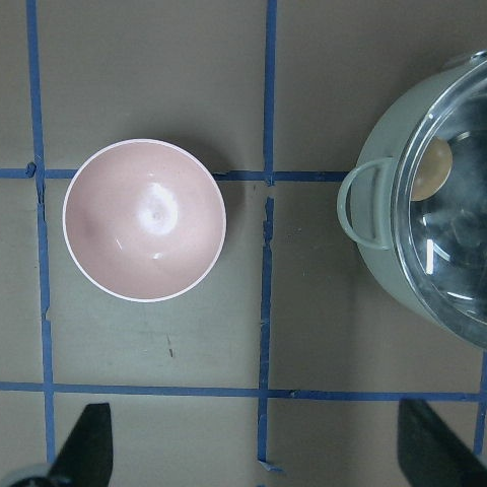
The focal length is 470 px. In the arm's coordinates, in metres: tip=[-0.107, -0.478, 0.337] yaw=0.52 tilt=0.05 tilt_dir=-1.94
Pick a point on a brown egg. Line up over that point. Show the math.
Brown egg: pixel (436, 161)
Spot straight below the gripper: (239, 254)
Offset right in the picture ≈ 0.170 m
Offset up in the picture ≈ 0.093 m
Picture right, in the arm's axes = (cos(yaw), sin(yaw)) = (cos(0.52), sin(0.52)) = (0.868, 0.497)
Picture up, in the arm's axes = (-sin(yaw), cos(yaw)) = (-0.497, 0.868)
Move = offset right × picture right + offset up × picture up = 0.170 × (0.868, 0.497) + 0.093 × (-0.497, 0.868) = (0.101, 0.165) m
Target = tip + move = (-0.107, -0.478) + (0.101, 0.165) = (-0.006, -0.313) m
Length of the move = √(0.101² + 0.165²) = 0.193 m
Already lined up (within 0.02 m)? 0.193 ≥ 0.02, so no
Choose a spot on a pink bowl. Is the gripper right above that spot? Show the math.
Pink bowl: pixel (145, 212)
Spot straight below the gripper: (239, 254)
Offset right in the picture ≈ -0.097 m
Offset up in the picture ≈ 0.046 m
Picture right, in the arm's axes = (cos(yaw), sin(yaw)) = (cos(0.52), sin(0.52)) = (0.868, 0.497)
Picture up, in the arm's axes = (-sin(yaw), cos(yaw)) = (-0.497, 0.868)
Move = offset right × picture right + offset up × picture up = -0.097 × (0.868, 0.497) + 0.046 × (-0.497, 0.868) = (-0.107, -0.008) m
Target = tip + move = (-0.107, -0.478) + (-0.107, -0.008) = (-0.214, -0.486) m
Length of the move = √((-0.107)² + (-0.008)²) = 0.107 m
Lined up (within 0.02 m)? 0.107 ≥ 0.02, so no
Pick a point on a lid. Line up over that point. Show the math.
Lid: pixel (466, 178)
Spot straight below the gripper: (239, 254)
Offset right in the picture ≈ 0.212 m
Offset up in the picture ≈ 0.078 m
Picture right, in the arm's axes = (cos(yaw), sin(yaw)) = (cos(0.52), sin(0.52)) = (0.868, 0.497)
Picture up, in the arm's axes = (-sin(yaw), cos(yaw)) = (-0.497, 0.868)
Move = offset right × picture right + offset up × picture up = 0.212 × (0.868, 0.497) + 0.078 × (-0.497, 0.868) = (0.145, 0.173) m
Target = tip + move = (-0.107, -0.478) + (0.145, 0.173) = (0.038, -0.305) m
Length of the move = √(0.145² + 0.173²) = 0.226 m
Already lined up (within 0.02 m)? 0.226 ≥ 0.02, so no
